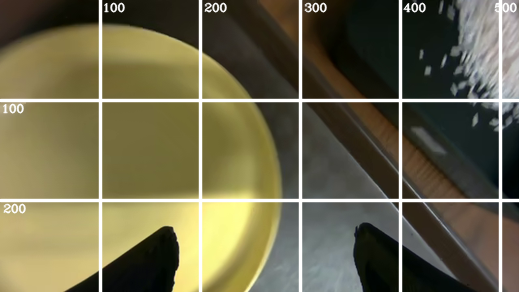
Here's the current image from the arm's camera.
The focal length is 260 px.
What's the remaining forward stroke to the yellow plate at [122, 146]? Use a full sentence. Ignoring sideways offset, the yellow plate at [122, 146] is ahead of the fingertips along the gripper's pointing direction by 7.6 cm.
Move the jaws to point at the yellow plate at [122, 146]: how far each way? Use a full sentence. Centering the claw on the yellow plate at [122, 146] means moving it 8.6 cm left and 0.0 cm up.
